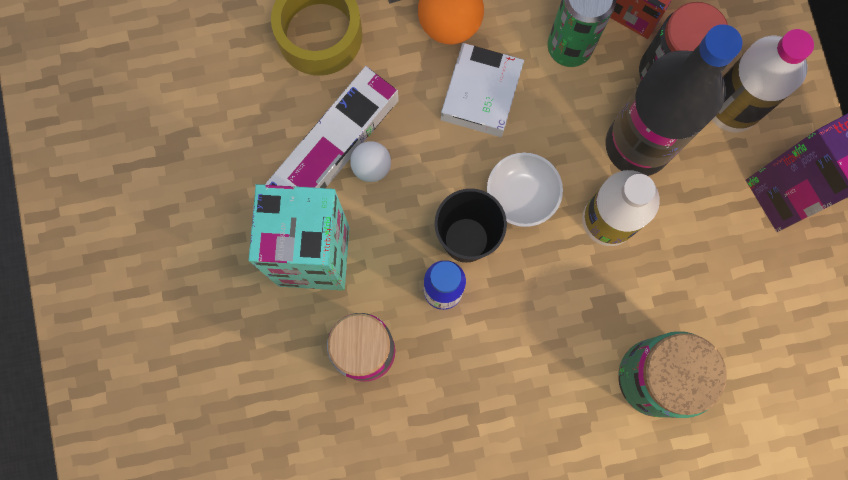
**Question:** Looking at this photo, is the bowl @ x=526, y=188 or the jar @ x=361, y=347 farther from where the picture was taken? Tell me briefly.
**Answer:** the bowl

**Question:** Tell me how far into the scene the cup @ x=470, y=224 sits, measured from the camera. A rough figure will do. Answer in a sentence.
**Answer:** That's 41 inches.

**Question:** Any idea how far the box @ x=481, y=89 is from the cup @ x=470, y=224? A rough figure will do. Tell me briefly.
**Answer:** Straight line: 6 inches.

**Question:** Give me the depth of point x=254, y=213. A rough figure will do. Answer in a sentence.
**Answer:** The camera is 34 inches from point x=254, y=213.

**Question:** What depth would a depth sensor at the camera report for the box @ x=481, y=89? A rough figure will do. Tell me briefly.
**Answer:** 41 inches, roughly.

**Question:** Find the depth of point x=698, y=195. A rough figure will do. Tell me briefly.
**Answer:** Roughly 41 inches from the viewpoint.

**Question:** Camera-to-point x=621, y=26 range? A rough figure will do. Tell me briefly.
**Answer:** Roughly 43 inches.

